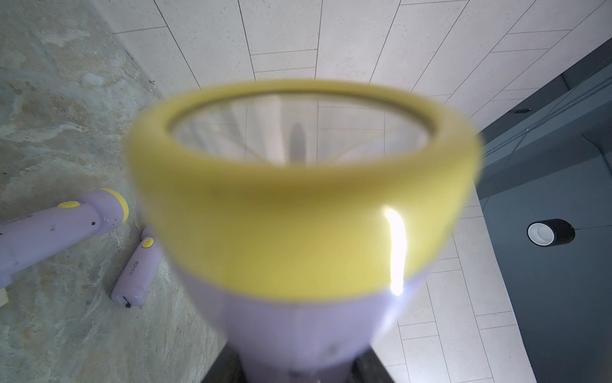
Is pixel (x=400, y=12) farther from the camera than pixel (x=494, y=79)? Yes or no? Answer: No.
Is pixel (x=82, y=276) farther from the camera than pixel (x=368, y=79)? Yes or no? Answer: No.
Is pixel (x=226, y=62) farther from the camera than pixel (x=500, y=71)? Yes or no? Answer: No.
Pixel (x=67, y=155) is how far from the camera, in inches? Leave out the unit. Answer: 9.1
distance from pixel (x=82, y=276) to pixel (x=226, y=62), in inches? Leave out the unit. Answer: 15.1
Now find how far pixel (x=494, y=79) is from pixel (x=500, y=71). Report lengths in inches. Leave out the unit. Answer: 0.8
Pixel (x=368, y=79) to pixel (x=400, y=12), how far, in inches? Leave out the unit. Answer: 5.1
